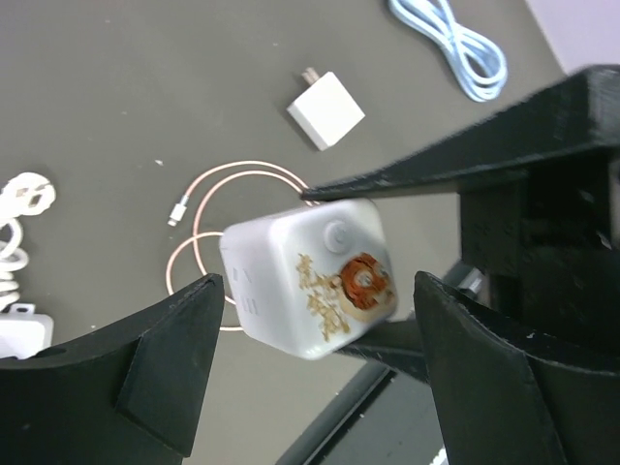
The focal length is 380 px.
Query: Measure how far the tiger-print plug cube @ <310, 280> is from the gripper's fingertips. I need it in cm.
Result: 0.8 cm
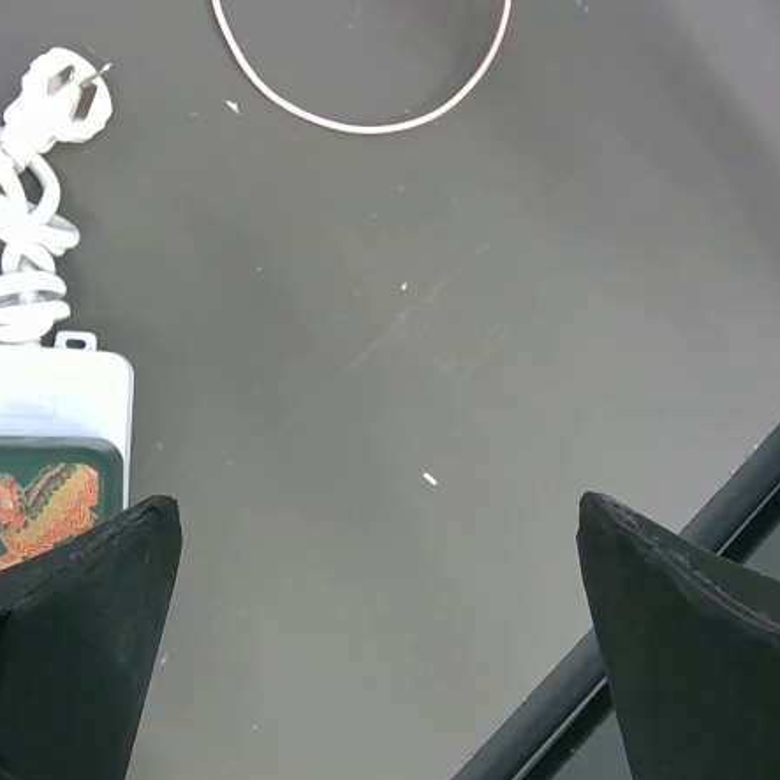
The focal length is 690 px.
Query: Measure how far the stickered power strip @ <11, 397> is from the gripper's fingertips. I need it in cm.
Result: 16.6 cm
